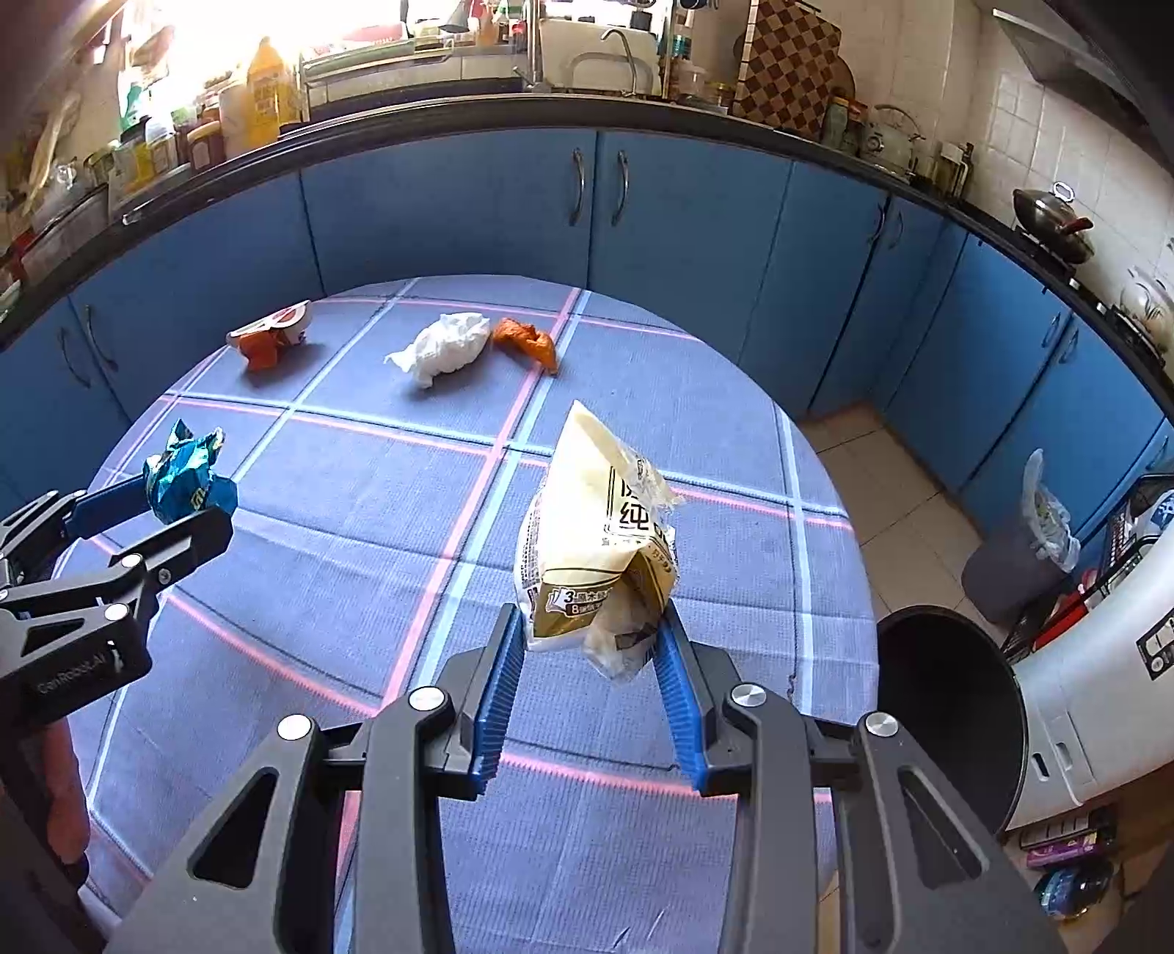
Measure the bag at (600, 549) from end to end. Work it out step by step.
Actual size ≈ 5.7 cm
Opposite edges: (564, 648), (636, 452)
Apparent size = sqrt((636 - 564)^2 + (648 - 452)^2) = 209 px
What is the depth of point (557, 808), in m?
0.14
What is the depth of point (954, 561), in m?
0.95
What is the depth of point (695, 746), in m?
0.07
